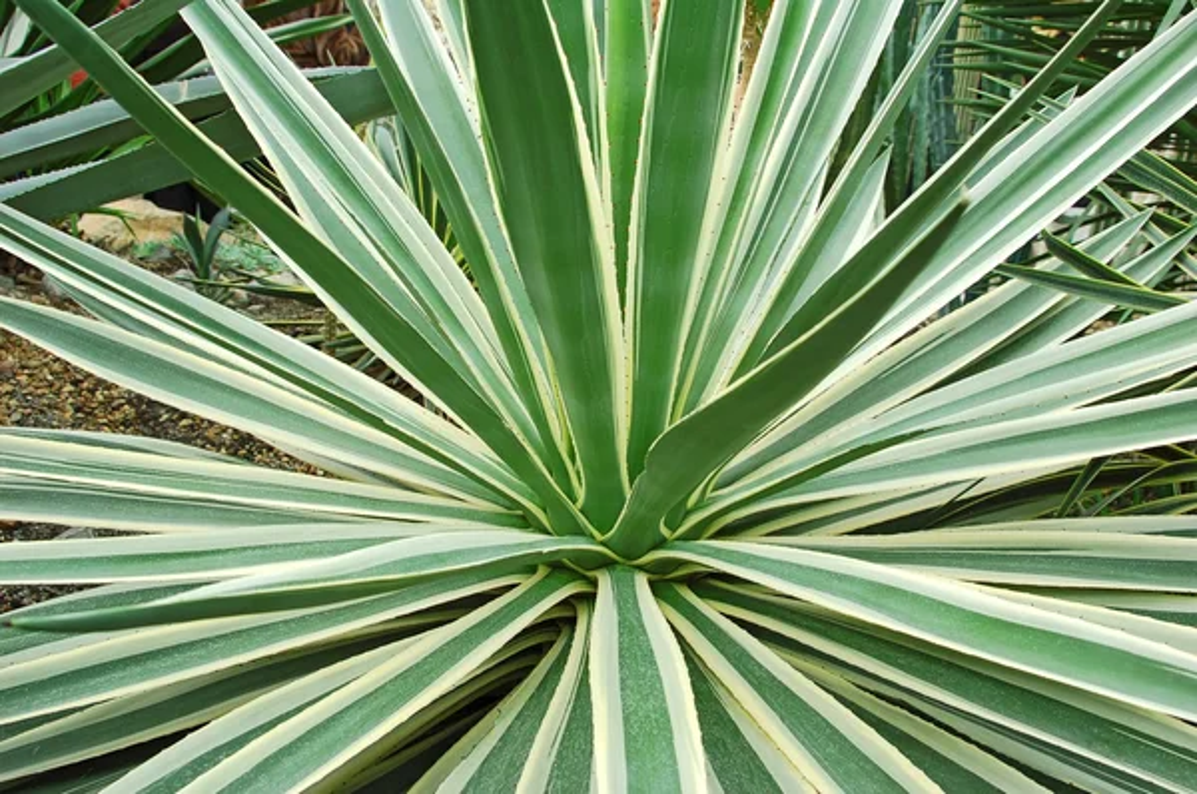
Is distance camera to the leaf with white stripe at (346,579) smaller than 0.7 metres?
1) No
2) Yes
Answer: 1
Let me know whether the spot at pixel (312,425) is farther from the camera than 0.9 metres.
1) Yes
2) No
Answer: 1
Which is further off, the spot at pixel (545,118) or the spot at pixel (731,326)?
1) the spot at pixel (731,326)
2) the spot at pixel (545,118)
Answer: 1
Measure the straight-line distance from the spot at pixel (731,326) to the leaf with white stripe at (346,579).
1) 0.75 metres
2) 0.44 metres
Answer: 1
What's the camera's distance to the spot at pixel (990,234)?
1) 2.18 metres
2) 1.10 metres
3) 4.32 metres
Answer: 1
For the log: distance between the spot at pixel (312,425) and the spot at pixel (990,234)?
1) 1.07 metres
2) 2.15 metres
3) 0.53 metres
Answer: 1
